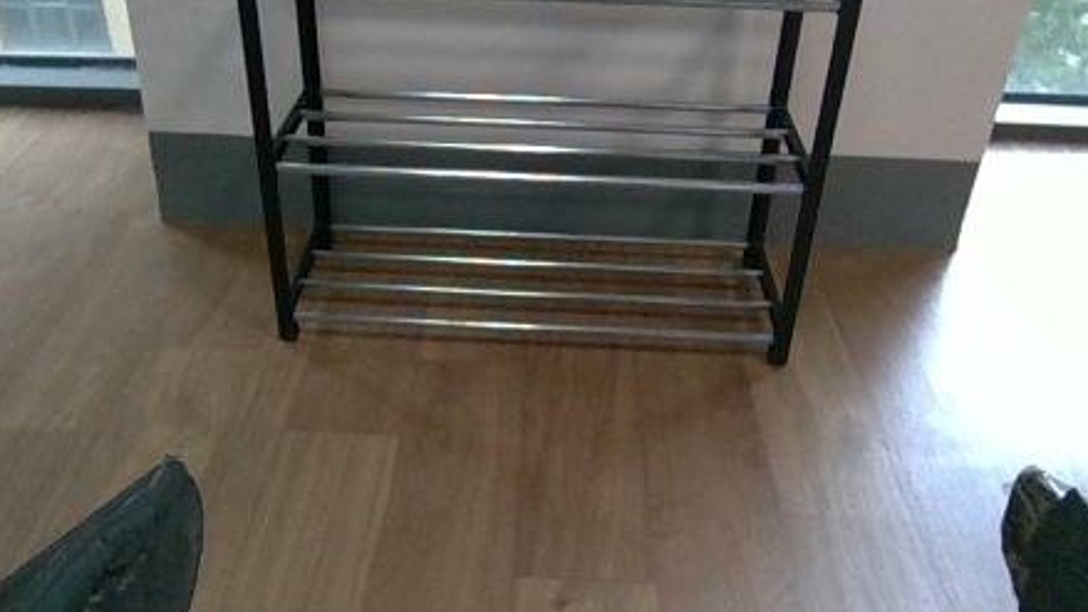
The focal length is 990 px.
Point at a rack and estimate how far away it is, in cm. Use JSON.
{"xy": [482, 278], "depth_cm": 107.0}
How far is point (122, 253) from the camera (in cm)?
111.1
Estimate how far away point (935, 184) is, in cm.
110.9
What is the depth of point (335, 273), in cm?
107.4
